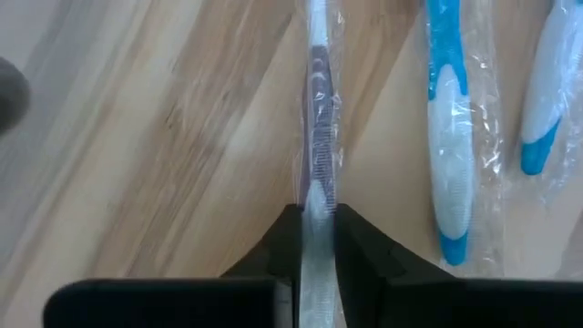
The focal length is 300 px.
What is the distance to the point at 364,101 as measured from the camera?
10.6cm

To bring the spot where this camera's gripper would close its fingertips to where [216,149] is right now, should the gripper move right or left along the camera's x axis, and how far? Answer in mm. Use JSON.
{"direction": "left", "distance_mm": 39}

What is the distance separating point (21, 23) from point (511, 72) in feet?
0.597

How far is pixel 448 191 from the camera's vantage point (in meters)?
0.100

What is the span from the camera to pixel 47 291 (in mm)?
111

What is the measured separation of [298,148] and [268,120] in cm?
1.5

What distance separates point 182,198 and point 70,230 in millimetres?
45

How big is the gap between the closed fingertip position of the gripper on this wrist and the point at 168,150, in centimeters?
6.2

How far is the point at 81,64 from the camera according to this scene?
0.111 meters

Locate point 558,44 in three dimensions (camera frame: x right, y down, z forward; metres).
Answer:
(0.092, -0.043, 0.101)

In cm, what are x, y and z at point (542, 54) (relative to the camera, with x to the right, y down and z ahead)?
(8.8, -4.0, 10.3)

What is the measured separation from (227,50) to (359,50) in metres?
0.048

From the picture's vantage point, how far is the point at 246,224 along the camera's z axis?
0.355ft

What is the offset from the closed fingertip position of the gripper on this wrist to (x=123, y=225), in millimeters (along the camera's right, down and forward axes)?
(-74, 3, 1)

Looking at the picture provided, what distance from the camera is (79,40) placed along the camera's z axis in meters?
0.111

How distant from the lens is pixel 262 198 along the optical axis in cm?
10.8

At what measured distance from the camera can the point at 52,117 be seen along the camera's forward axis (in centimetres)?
11.2

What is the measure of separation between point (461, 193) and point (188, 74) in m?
0.105

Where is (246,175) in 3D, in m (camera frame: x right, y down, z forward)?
(-0.017, 0.003, 0.108)

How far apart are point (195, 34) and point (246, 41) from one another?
2.0 cm

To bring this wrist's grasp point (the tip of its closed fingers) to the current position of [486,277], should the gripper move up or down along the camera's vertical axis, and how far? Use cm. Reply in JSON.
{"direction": "down", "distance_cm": 2.0}

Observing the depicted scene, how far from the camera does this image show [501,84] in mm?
101
